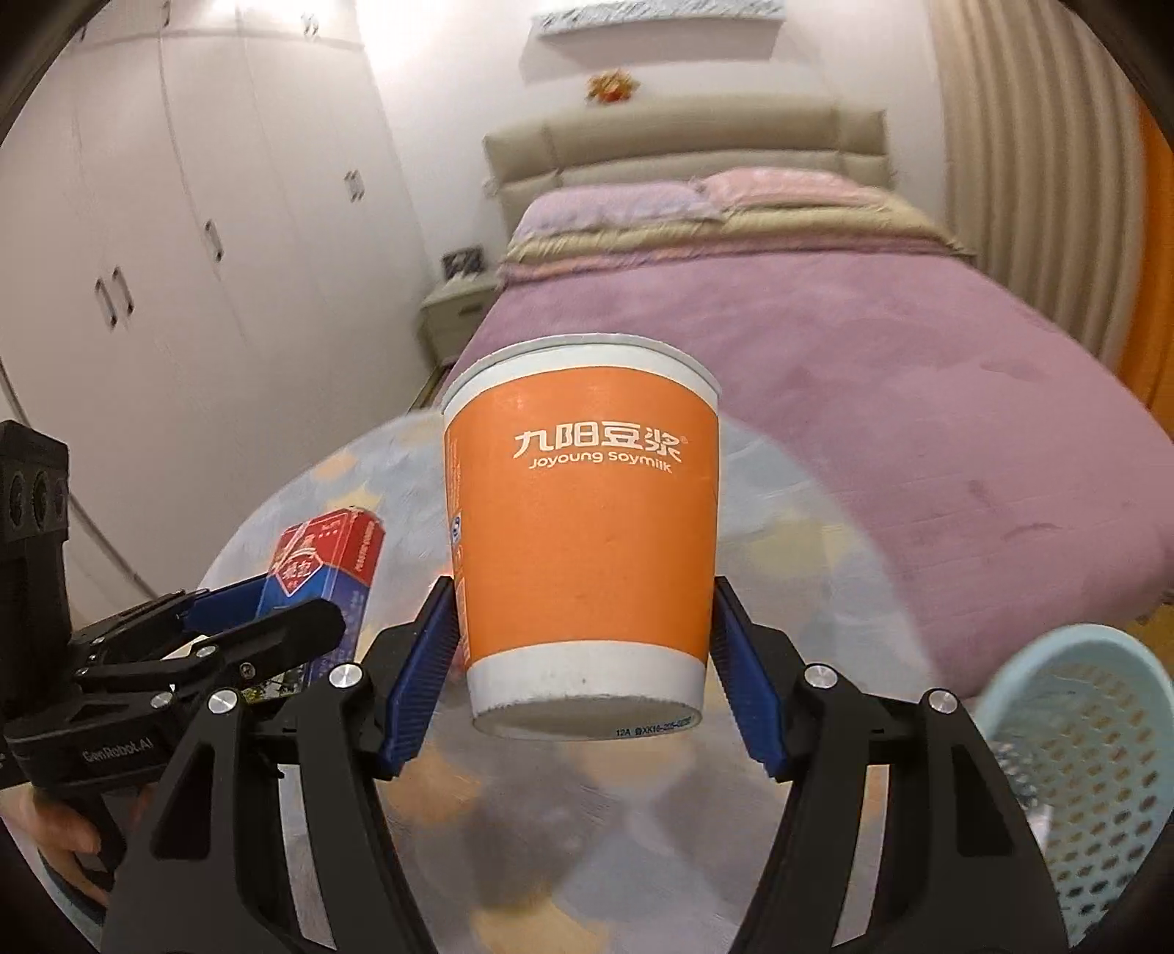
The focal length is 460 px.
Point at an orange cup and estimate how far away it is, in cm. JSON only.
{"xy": [580, 445], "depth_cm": 9.8}
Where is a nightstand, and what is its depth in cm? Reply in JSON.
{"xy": [458, 306], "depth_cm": 193.9}
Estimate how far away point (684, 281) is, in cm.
114.6
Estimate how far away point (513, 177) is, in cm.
168.2
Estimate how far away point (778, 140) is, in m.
1.451
